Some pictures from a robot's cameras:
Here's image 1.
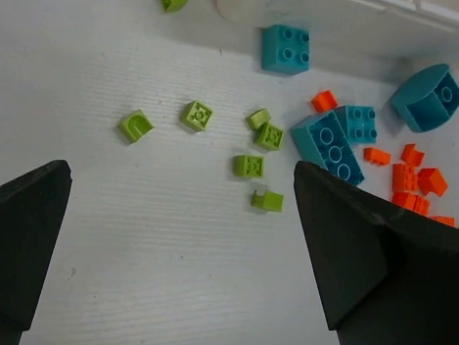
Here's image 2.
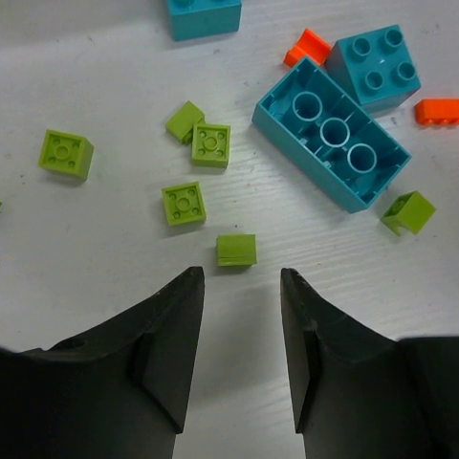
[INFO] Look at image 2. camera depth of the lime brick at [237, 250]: 15.6 centimeters
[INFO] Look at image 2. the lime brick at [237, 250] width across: 1.6 centimeters
